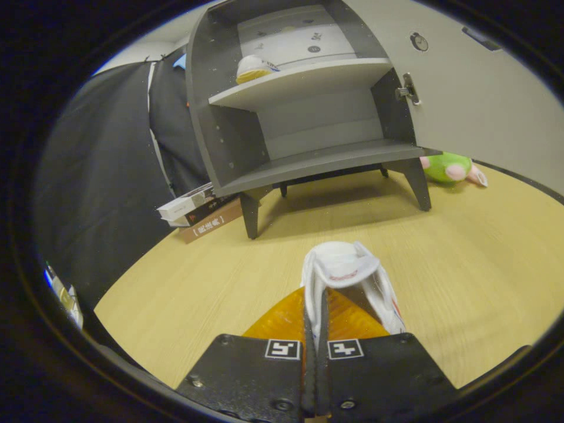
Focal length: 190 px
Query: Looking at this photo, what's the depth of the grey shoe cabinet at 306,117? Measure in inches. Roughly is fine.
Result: 18 in
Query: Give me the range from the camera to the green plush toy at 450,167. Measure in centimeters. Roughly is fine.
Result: 28 cm
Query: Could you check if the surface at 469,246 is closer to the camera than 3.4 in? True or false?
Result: false
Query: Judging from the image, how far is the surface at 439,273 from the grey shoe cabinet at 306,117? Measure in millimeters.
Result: 516 mm
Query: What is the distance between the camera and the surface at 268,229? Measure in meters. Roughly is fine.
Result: 0.41 m
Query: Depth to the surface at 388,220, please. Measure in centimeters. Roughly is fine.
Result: 30 cm
